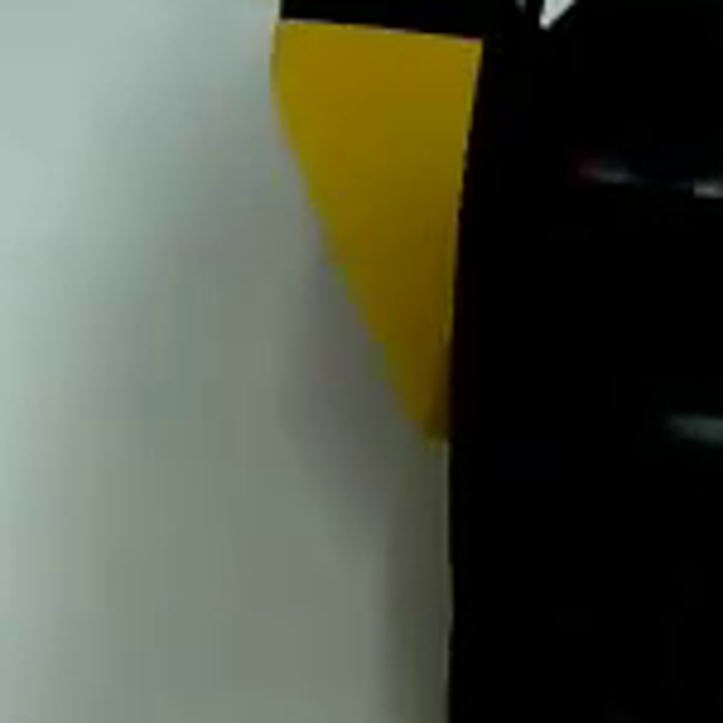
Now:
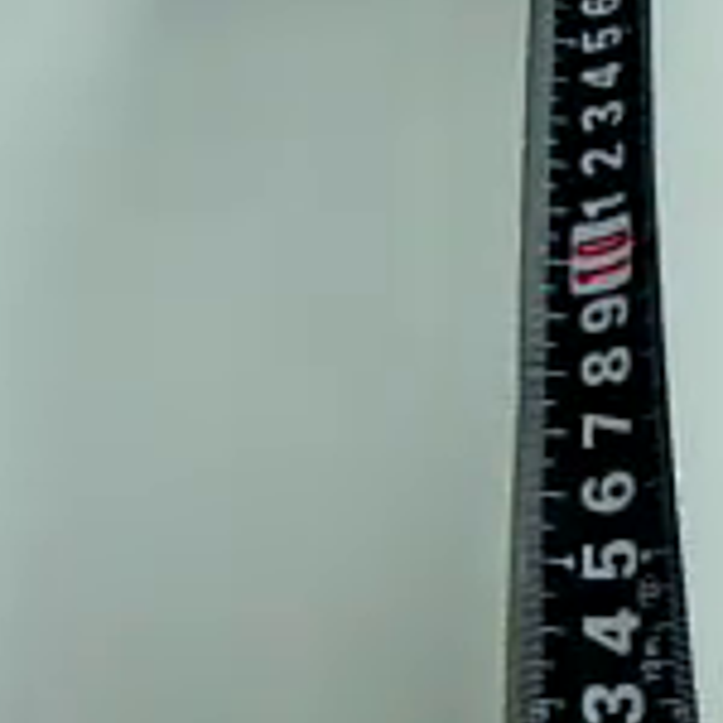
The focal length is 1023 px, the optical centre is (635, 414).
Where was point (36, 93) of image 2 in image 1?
out of view
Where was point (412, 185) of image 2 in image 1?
out of view
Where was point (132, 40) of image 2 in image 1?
out of view
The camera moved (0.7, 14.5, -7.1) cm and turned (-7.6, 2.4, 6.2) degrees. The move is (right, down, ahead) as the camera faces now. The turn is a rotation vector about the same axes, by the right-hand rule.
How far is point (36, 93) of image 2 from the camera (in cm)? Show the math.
Same point in image 1: out of view, so can't triangulate
Depth by eye ≈ 18.9 cm
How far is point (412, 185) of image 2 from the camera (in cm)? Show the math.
Same point in image 1: out of view, so can't triangulate
Depth by eye ≈ 17.8 cm
